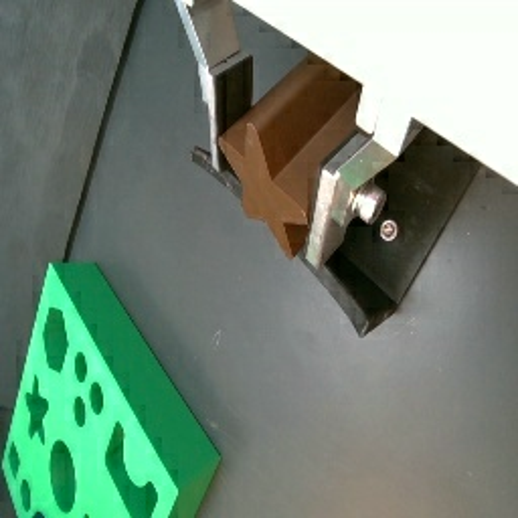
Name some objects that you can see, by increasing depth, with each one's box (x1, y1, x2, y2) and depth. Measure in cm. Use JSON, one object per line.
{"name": "black plastic bracket", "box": [192, 130, 480, 336], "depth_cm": 19.3}
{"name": "green shape sorter board", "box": [2, 263, 221, 518], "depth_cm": 27.7}

